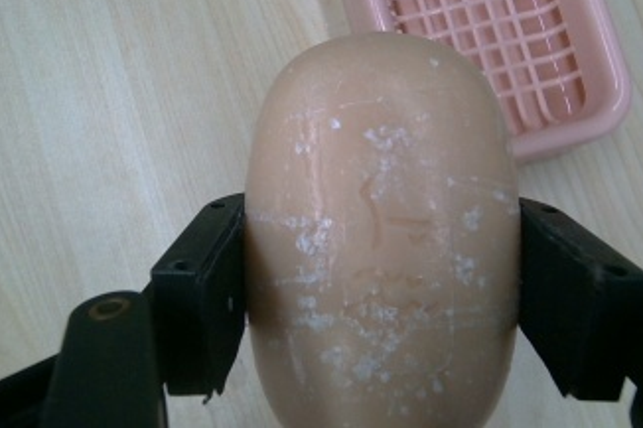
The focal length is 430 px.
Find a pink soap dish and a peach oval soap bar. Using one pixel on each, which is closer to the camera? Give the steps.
Pink soap dish: at (507, 6), depth ~ 16.9 cm
Peach oval soap bar: at (383, 229), depth ~ 6.9 cm
Compare the depths: 6.9 < 16.9
Closer to the camera: peach oval soap bar
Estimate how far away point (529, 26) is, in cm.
16.8
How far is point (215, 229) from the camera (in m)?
0.08
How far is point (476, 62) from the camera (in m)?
0.17
